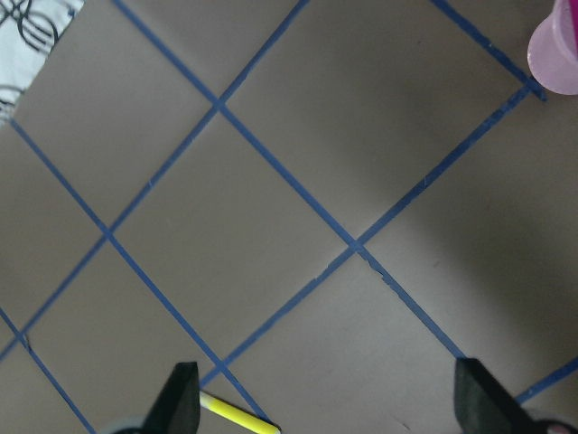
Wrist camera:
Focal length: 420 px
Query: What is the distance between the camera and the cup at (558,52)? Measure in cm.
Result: 35.8
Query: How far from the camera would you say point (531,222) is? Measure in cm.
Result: 42.7
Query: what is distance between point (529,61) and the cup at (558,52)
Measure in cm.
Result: 5.5
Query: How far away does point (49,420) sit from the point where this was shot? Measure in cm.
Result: 64.4
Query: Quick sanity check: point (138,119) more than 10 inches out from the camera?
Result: Yes
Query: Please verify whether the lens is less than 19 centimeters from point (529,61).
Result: No
